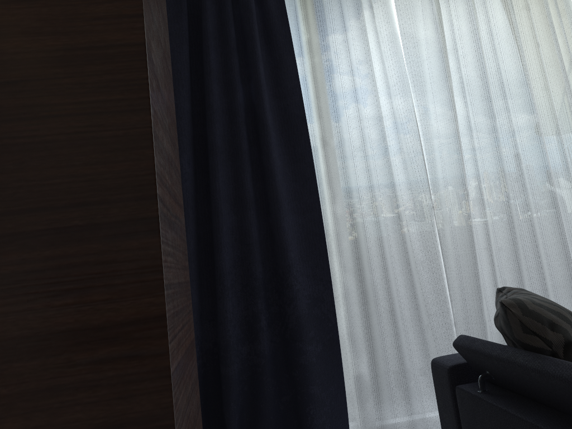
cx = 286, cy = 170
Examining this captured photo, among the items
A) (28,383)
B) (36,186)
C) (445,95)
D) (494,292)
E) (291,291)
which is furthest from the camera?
(445,95)

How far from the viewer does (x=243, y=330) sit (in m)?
2.29

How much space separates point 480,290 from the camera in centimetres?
245

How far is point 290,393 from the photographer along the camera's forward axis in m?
2.29

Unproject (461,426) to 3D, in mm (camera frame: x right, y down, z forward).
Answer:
(608, 885, 1706)

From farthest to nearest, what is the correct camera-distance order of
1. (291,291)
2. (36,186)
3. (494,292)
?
(494,292)
(291,291)
(36,186)

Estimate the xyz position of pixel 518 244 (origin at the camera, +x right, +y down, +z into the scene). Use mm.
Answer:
(1194, 383, 2537)

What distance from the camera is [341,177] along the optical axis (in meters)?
2.51

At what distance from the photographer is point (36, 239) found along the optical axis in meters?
0.70

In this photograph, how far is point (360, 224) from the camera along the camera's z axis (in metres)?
2.51

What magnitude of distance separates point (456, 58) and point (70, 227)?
249 cm

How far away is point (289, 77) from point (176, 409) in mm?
2027

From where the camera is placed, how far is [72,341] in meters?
0.68

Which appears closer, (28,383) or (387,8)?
(28,383)

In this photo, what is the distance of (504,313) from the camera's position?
141cm

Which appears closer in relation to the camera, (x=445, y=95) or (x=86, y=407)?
(x=86, y=407)

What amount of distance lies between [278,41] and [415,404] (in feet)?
6.30

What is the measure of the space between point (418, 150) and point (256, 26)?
1069 millimetres

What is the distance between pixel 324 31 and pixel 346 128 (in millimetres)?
537

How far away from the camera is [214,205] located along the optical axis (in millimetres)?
2327

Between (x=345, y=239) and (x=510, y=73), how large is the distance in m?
1.36

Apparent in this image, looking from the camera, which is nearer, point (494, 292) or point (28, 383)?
point (28, 383)

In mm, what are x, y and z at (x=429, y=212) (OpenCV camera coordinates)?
(744, 218, 2553)
